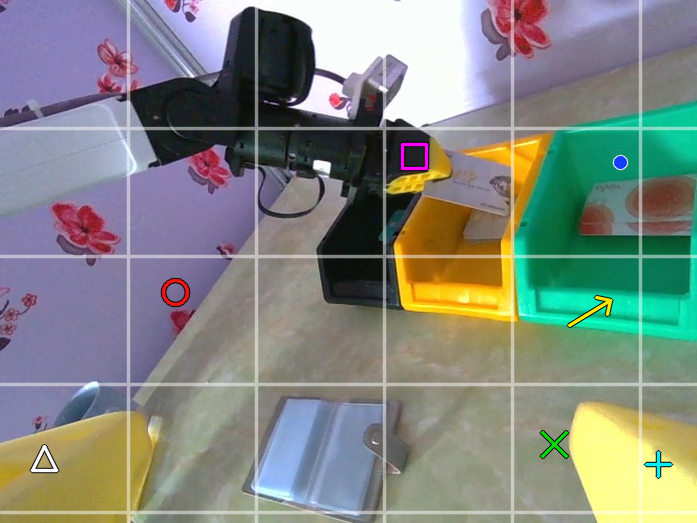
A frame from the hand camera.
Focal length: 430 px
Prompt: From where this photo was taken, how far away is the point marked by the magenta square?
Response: around 38.3 centimetres

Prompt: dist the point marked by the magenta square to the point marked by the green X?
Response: around 25.5 centimetres

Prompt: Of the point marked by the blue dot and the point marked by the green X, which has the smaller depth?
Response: the point marked by the green X

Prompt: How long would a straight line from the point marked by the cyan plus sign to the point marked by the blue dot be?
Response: around 38.3 centimetres

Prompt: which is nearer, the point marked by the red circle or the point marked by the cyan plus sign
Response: the point marked by the cyan plus sign

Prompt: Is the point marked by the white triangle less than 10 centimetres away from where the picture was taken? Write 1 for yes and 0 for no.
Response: 1

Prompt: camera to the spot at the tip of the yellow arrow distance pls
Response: around 29.3 centimetres

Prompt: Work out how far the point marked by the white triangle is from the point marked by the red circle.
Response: around 82.9 centimetres

